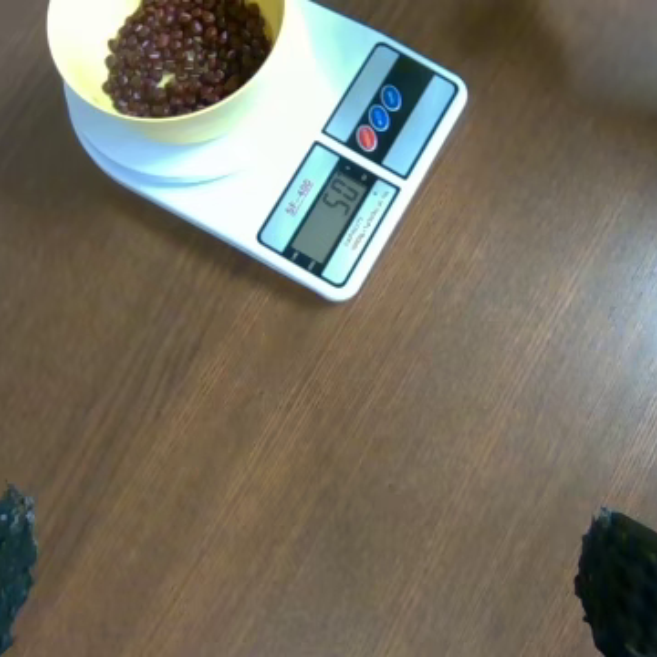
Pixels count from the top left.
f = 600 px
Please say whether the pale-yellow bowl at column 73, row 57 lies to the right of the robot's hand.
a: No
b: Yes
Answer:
a
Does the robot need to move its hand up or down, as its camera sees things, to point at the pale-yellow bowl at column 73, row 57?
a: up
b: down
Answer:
a
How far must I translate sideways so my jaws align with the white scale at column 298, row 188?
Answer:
left: 0.010 m
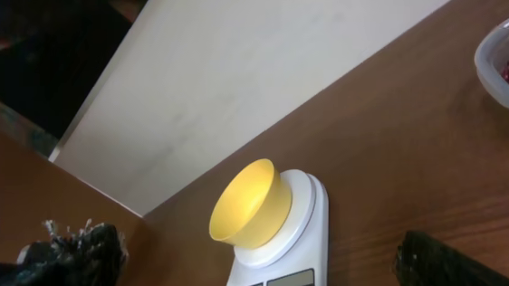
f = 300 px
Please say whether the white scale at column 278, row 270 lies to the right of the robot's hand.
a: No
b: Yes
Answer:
b
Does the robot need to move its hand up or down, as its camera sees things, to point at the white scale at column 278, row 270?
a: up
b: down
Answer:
b
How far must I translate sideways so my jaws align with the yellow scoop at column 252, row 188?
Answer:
left: 0.017 m
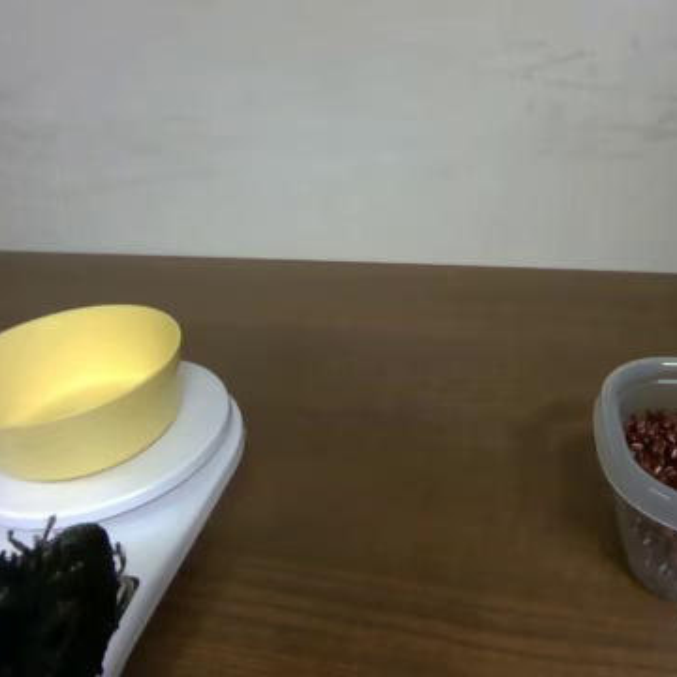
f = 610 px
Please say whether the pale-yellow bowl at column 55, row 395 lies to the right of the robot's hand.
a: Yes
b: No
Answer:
b
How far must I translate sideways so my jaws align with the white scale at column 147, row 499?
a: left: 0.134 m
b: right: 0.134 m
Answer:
a
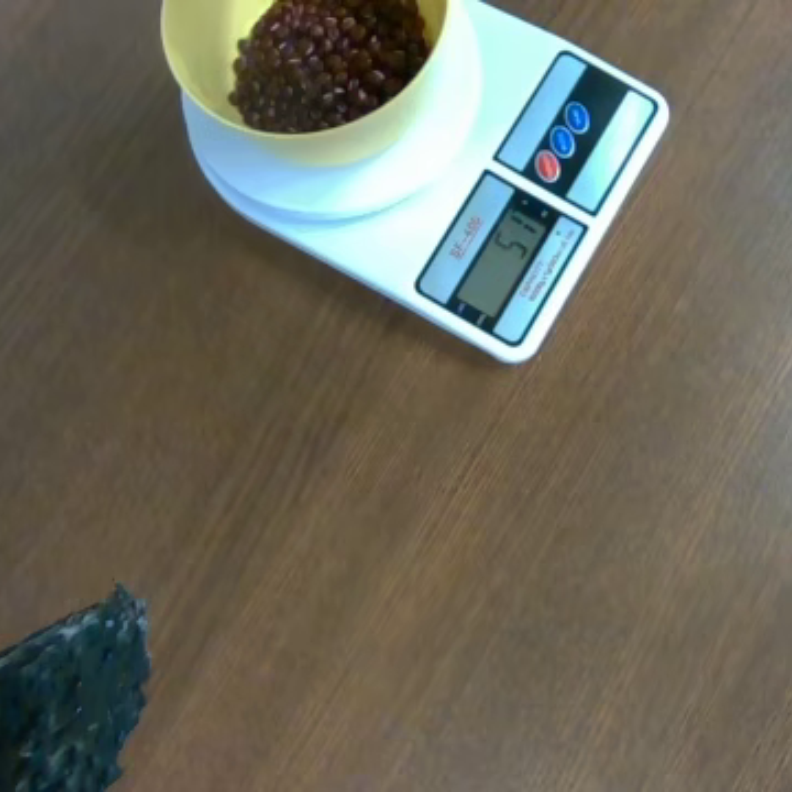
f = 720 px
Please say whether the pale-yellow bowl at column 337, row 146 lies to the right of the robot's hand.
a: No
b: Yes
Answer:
a
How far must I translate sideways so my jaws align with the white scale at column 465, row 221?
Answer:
left: 0.010 m
